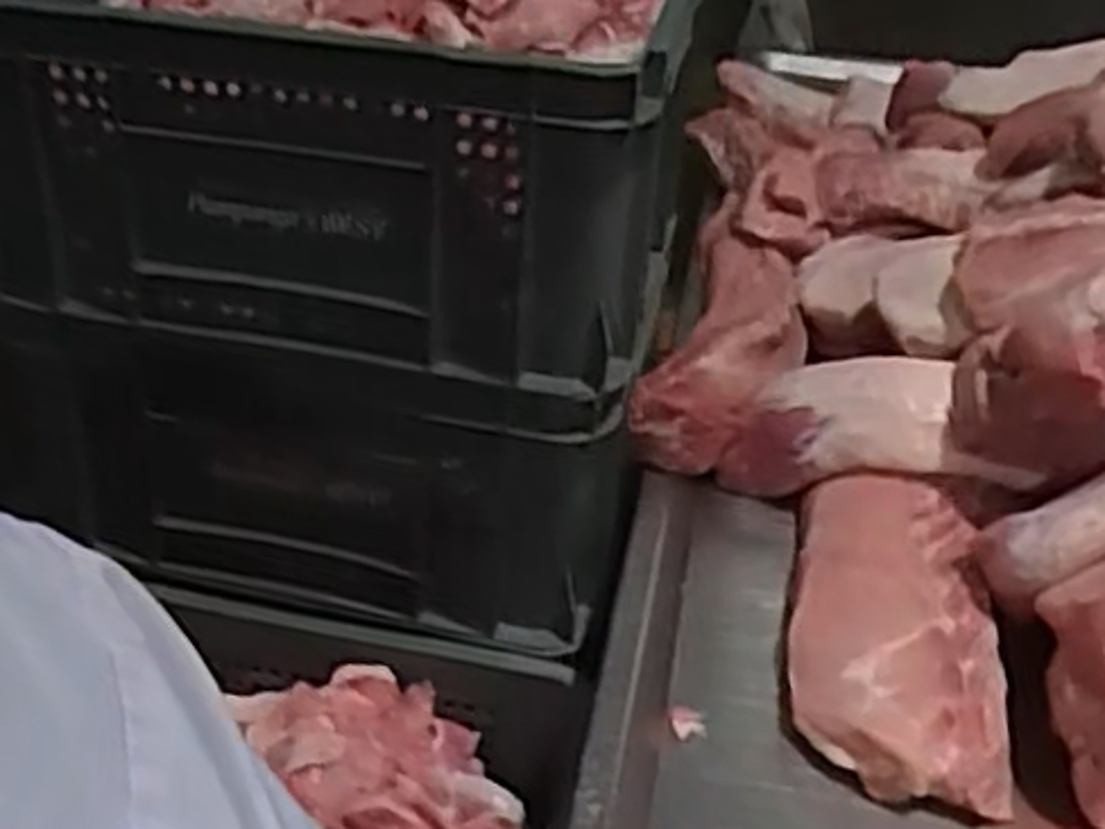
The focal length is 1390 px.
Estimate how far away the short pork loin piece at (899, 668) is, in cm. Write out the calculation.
Edges: (886, 475), (903, 804)
Physical span ≈ 23.8 cm
Apparent span = √((903 − 886)² + (804 − 475)²) = 329 px
Distance = focal length × physical span ÷ apparent span = 1390 × 23.8 ÷ 329 = 100.6 cm
